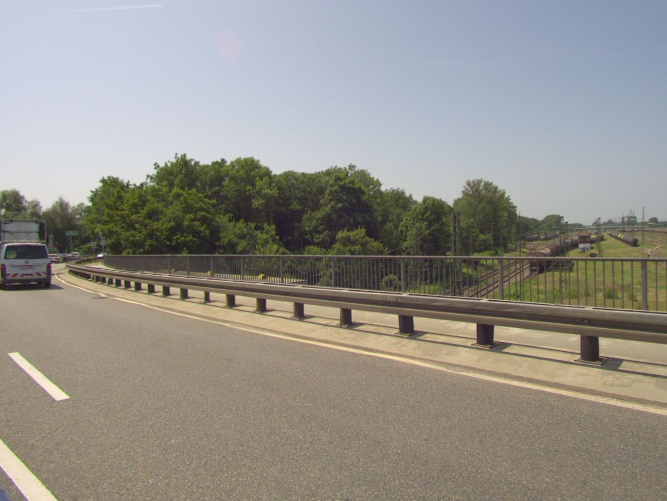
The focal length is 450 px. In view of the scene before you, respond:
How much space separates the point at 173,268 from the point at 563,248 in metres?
59.2

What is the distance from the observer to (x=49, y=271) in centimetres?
1862

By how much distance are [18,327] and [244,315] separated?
4511 millimetres

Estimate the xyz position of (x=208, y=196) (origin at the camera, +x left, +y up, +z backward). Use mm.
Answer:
(21065, 8797, -75712)

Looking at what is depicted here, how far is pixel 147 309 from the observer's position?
468 inches

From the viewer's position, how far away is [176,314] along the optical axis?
35.8ft

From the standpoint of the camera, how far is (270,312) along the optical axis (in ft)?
32.7

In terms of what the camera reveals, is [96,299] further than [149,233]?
No

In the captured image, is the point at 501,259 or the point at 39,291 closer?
the point at 501,259

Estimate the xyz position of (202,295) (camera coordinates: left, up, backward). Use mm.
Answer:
(4011, -1324, -13775)

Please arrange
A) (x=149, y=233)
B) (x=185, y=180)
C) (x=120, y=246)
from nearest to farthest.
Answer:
1. (x=149, y=233)
2. (x=120, y=246)
3. (x=185, y=180)

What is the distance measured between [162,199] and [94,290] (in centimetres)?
4439

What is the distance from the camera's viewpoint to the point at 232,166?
254 ft

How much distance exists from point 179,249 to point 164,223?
386cm

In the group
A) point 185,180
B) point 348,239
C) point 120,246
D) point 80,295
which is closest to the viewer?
point 80,295

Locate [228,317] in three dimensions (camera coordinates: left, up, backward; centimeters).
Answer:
(229, -142, -983)

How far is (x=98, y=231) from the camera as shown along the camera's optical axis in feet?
193

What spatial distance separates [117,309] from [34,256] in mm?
10686

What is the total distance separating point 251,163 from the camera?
7847 cm

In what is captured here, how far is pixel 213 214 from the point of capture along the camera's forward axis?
6497 cm

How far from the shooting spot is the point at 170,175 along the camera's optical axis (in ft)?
243

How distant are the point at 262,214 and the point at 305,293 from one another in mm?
66821

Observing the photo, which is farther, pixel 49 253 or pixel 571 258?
pixel 49 253
